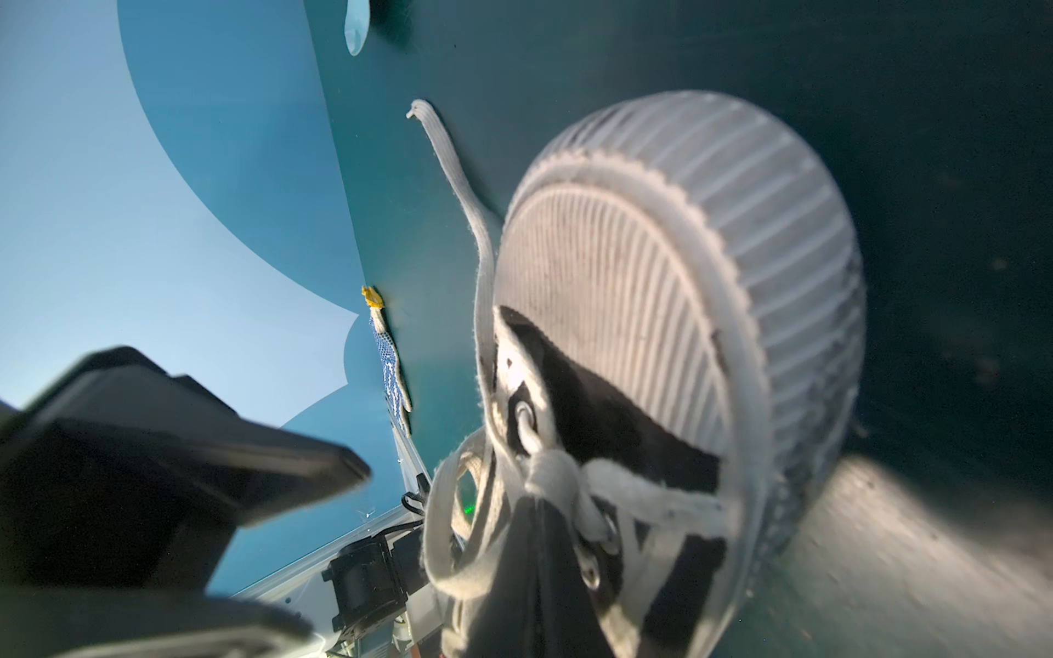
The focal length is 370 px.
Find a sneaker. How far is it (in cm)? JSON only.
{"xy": [671, 302], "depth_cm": 5.8}
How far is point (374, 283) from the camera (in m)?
0.530
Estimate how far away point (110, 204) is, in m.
0.465
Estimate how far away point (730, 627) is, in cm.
11.6
